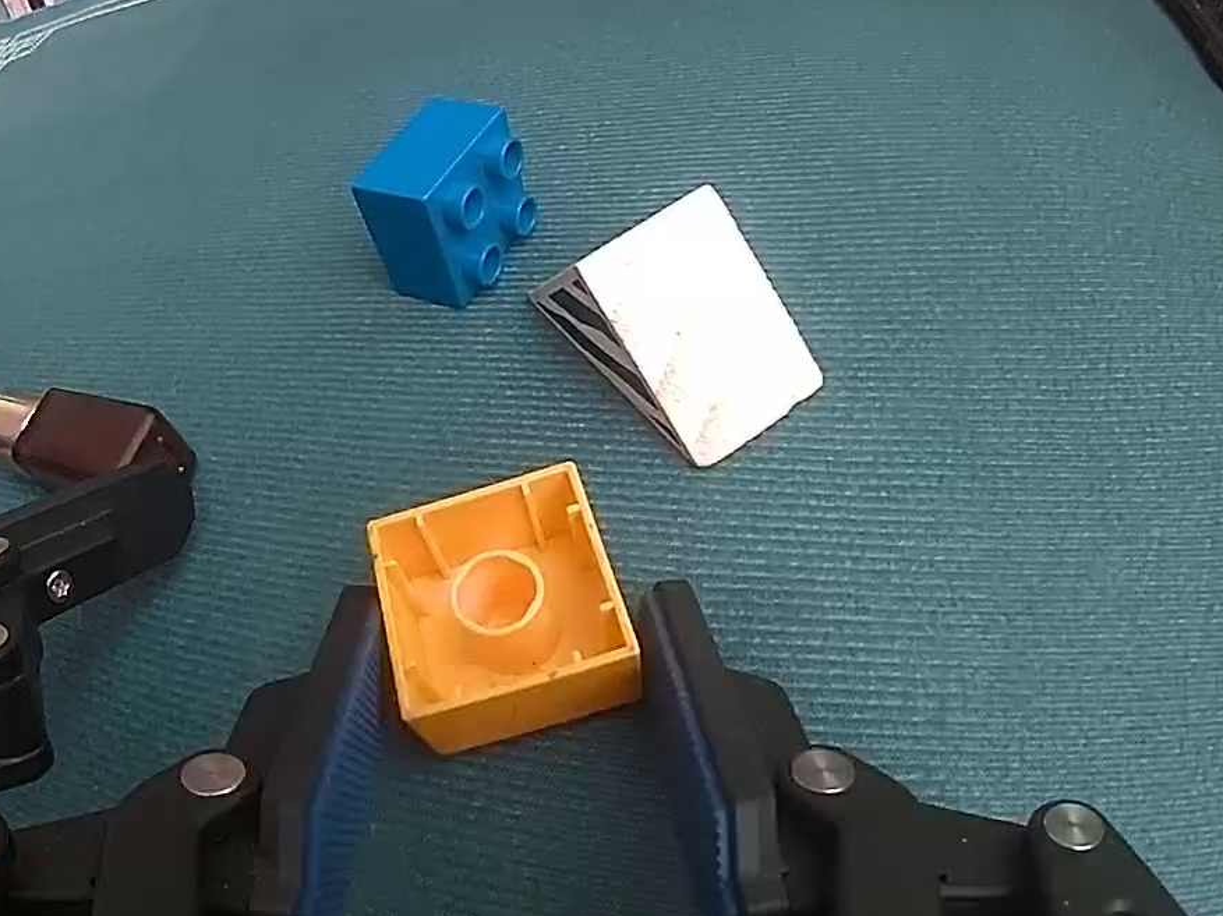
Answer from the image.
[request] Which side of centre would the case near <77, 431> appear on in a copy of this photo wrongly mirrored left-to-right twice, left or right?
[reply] left
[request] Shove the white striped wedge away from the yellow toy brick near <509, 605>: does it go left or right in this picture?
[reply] right
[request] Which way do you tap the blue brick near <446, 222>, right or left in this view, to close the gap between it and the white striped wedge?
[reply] right
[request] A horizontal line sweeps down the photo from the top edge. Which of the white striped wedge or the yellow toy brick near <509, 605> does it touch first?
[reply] the white striped wedge
